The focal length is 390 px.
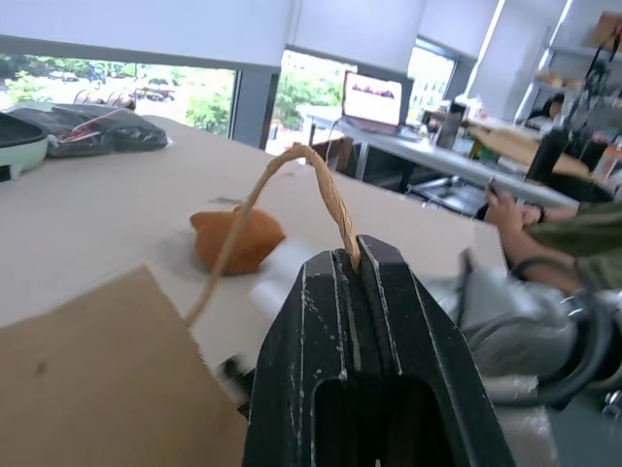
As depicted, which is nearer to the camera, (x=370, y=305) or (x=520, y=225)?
(x=370, y=305)

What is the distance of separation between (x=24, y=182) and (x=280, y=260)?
1.024ft

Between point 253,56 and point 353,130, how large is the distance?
1.374 ft

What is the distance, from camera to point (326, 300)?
0.067 meters

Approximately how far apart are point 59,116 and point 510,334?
0.603 meters

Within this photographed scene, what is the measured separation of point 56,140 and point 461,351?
0.570 meters

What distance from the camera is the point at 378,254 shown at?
80 millimetres

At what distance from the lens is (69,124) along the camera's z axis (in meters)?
0.523

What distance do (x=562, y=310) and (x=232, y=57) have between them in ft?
3.791

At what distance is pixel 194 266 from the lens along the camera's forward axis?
1.195ft

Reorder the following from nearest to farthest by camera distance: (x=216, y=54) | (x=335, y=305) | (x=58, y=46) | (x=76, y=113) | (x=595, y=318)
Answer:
(x=335, y=305)
(x=595, y=318)
(x=76, y=113)
(x=58, y=46)
(x=216, y=54)

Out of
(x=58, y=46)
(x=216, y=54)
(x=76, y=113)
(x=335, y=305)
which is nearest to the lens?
(x=335, y=305)

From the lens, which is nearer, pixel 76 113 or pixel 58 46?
pixel 76 113

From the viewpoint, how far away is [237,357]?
26.6 centimetres

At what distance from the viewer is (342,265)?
0.082 m

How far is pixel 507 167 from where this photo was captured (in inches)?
52.08

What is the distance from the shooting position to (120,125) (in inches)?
22.91

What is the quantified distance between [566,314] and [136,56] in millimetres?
972

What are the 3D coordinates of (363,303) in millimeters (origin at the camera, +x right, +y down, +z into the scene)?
(9, 12, 69)

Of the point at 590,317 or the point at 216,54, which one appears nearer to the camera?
the point at 590,317

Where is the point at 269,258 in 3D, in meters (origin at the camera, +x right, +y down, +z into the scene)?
(-0.044, 0.025, 0.404)

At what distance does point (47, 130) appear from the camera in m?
0.485

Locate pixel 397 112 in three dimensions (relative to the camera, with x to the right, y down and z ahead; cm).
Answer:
(33.9, -48.1, 151.6)
